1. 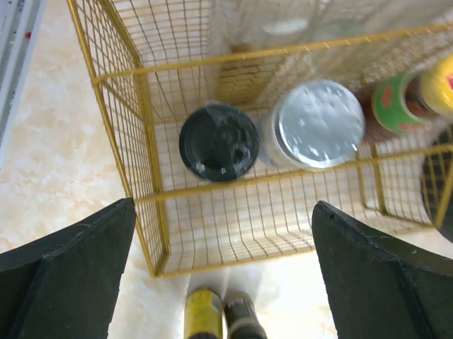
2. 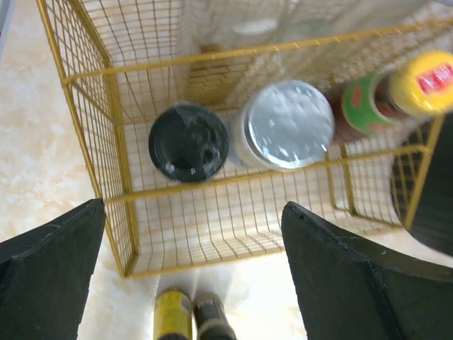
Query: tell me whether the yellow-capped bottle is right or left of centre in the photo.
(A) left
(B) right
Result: (B)
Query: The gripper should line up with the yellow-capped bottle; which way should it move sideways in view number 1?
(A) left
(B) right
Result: (B)
